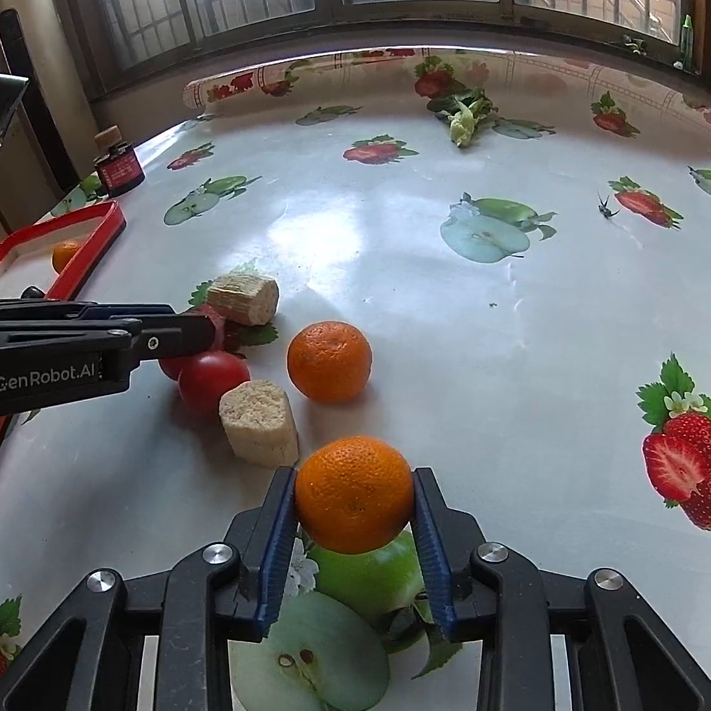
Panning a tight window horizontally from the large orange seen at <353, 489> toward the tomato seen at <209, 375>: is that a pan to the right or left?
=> Left.
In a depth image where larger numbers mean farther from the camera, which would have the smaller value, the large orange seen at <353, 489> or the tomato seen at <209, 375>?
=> The large orange.
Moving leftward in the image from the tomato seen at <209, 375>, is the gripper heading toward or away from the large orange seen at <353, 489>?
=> Away from.
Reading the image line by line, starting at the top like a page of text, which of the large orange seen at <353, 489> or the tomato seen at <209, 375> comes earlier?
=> The tomato.
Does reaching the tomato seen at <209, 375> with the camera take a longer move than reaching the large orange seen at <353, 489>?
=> Yes.
